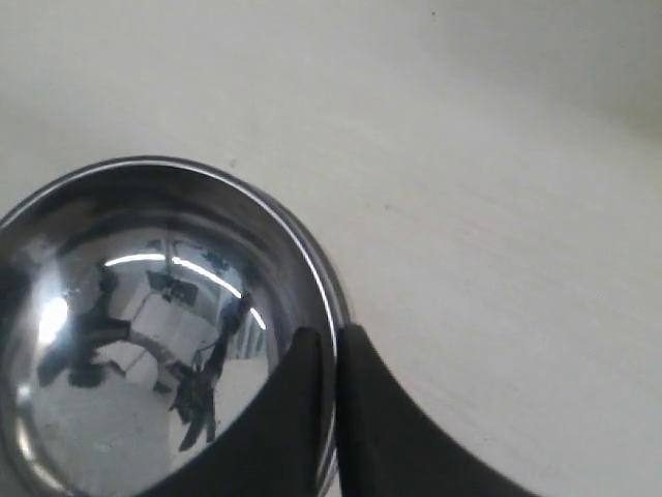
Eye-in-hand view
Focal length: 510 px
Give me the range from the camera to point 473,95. 23.9 cm
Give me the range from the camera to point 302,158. 25.0 cm
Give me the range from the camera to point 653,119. 22.0 cm
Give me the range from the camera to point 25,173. 28.0 cm
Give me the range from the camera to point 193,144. 26.4 cm
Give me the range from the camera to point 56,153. 27.9 cm
